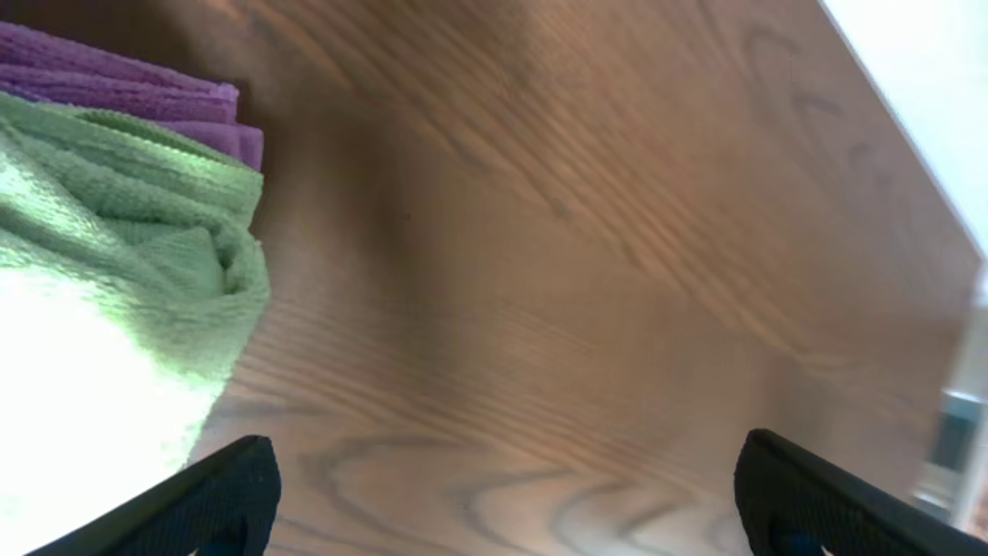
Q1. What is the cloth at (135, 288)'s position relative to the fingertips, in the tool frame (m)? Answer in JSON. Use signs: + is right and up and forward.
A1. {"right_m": -0.094, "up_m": 0.013, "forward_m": 0.045}

